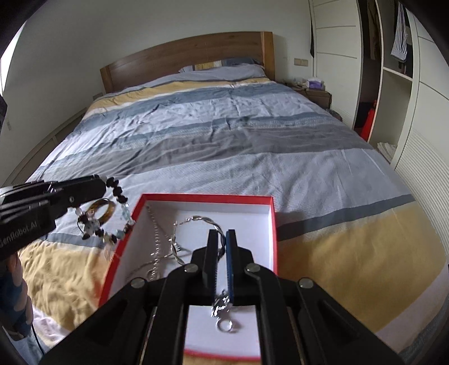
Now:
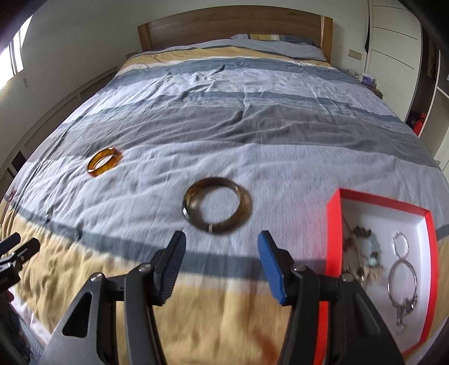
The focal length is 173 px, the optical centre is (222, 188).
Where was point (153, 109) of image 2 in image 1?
[93, 156]
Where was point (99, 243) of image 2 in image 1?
[53, 237]
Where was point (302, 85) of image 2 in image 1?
[210, 110]
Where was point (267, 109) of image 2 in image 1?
[156, 145]
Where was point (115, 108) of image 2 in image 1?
[74, 155]
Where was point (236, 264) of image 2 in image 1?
[96, 241]
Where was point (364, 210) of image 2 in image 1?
[177, 207]
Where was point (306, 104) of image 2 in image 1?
[195, 130]
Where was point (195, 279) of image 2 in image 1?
[81, 248]
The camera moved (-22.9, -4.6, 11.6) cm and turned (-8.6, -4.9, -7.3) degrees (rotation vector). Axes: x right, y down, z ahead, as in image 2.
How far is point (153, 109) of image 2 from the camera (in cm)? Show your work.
Match in image 1: (93, 156)
Lens distortion: too large to triangulate
Depth by eye: about 39.6 cm
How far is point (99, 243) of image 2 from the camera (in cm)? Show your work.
Match in image 1: (53, 237)
Lens distortion: too large to triangulate
Depth by eye: about 17.4 cm
